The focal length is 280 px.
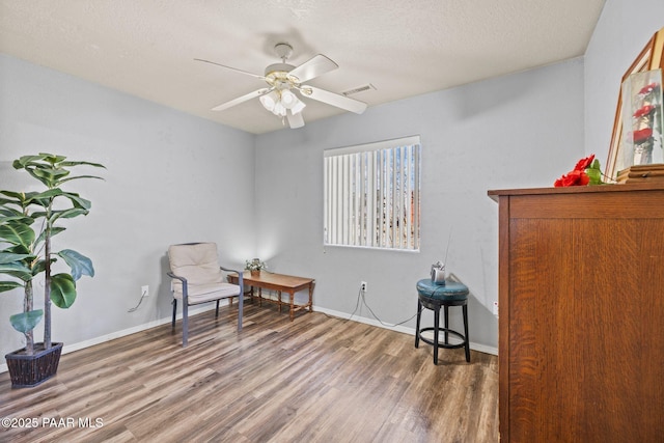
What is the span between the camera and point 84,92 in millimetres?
2719

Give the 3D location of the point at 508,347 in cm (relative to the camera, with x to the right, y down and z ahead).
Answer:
(56, 40, 87)

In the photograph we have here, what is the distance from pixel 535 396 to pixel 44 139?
12.5ft

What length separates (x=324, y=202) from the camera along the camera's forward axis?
148 inches

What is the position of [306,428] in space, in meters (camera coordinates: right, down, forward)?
(-0.15, 1.26, 1.69)

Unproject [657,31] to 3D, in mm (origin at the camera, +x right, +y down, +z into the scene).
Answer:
(1280, -747, 1091)

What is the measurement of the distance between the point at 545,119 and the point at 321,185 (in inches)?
97.0

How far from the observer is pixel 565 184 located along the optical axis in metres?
0.94

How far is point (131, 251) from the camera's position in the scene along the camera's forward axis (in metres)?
3.05

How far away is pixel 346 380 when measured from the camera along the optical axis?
221 centimetres

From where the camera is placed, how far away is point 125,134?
3.01m

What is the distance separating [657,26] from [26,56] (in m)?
4.10

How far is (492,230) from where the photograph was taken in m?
2.63

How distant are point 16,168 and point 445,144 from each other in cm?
373

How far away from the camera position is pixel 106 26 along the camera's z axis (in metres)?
1.95

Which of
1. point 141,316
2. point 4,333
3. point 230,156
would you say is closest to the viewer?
point 4,333

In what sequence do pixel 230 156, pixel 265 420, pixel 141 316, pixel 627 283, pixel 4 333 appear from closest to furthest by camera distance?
pixel 627 283 < pixel 265 420 < pixel 4 333 < pixel 141 316 < pixel 230 156

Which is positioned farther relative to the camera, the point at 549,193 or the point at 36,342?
the point at 36,342

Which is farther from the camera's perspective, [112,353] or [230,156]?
[230,156]

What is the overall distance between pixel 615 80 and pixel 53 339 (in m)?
4.69

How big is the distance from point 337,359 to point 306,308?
134cm

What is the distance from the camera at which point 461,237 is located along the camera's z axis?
2.79 m

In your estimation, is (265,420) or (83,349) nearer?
(265,420)
